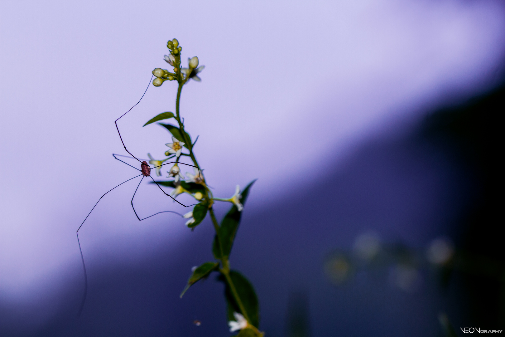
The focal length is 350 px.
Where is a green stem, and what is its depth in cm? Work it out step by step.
Pixel: (211, 212)
Opposite edges: (179, 68), (248, 320)
Apparent size = √((248 - 179)² + (320 - 68)²) = 261 px
True size ≈ 8.7 cm
Distance from the camera = focal length · true size / apparent size = 350 · 8.7 / 261 = 11.7 cm
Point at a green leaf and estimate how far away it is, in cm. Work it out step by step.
Pixel: (232, 224)
Opposite edges: (222, 254), (254, 179)
Apparent size = √((254 - 222)² + (254 - 179)²) = 82 px
True size ≈ 2.8 cm
Distance from the camera = focal length · true size / apparent size = 350 · 2.8 / 82 = 12.0 cm
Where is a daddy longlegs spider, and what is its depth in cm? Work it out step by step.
Pixel: (144, 174)
Opposite edges: (78, 315), (150, 79)
Apparent size = √((150 - 78)² + (315 - 79)²) = 247 px
True size ≈ 10.5 cm
Distance from the camera = focal length · true size / apparent size = 350 · 10.5 / 247 = 14.9 cm
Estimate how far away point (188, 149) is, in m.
0.11
